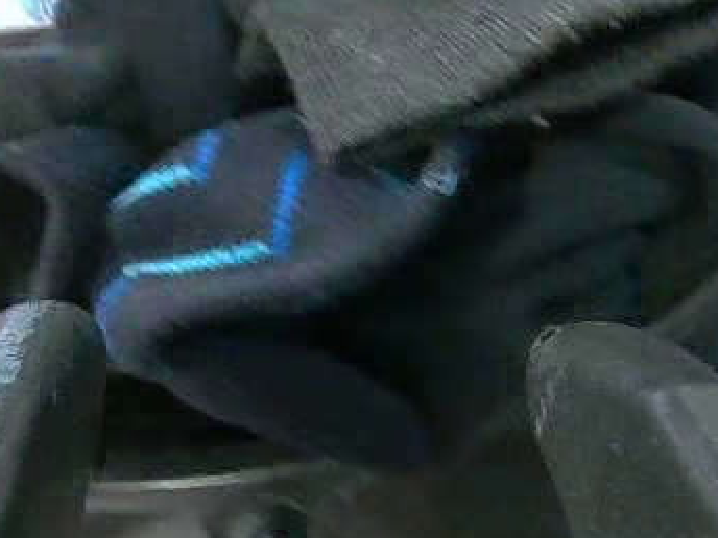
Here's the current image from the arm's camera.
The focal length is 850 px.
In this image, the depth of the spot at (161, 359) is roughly 122 mm.
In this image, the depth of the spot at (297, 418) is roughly 133 mm.
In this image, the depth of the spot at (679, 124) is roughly 179 mm.
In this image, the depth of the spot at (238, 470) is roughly 162 mm.
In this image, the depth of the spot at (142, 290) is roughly 127 mm.
